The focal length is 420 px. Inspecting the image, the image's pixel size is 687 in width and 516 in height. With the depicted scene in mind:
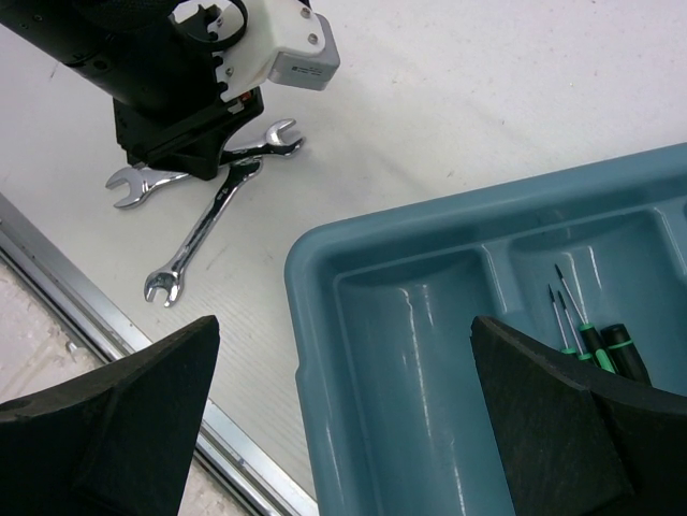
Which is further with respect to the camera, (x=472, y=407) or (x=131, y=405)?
(x=472, y=407)

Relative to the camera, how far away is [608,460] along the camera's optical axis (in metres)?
0.072

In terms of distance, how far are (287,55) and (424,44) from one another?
0.665 feet

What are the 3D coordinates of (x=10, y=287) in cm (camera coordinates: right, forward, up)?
(-29.5, 36.3, -2.3)

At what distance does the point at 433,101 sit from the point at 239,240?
0.207 metres

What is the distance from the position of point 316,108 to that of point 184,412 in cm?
31.7

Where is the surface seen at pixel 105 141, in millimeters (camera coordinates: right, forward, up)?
(-227, 391, 112)

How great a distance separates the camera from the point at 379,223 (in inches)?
10.12

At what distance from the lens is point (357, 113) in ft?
1.227

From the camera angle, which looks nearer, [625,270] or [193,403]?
[193,403]

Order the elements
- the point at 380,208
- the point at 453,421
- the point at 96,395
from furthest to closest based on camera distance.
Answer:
the point at 380,208 > the point at 453,421 > the point at 96,395

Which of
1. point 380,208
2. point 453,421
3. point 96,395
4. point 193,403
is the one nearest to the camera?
point 96,395

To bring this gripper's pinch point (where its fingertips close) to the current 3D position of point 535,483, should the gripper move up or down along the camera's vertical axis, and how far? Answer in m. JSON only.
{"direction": "down", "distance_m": 0.030}

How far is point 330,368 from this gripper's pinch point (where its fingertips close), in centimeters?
10.7

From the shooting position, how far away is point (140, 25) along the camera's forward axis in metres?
0.207

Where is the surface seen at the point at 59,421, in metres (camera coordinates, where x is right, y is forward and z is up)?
(-0.047, 0.068, -0.026)

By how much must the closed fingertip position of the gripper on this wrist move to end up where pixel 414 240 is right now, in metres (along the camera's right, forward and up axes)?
(0.043, 0.115, 0.036)

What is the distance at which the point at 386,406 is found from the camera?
299 millimetres

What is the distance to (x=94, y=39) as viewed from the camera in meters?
0.209

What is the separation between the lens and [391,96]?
375 millimetres

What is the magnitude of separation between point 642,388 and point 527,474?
39 millimetres

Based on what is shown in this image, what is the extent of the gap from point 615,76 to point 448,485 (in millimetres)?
360

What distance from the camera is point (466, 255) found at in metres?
0.293

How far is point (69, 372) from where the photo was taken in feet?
1.121

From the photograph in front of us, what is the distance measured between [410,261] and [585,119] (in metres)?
0.208

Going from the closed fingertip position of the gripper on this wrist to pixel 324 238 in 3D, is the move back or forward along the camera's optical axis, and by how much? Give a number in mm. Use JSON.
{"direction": "forward", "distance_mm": 109}

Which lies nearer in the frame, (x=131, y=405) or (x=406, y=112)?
(x=131, y=405)
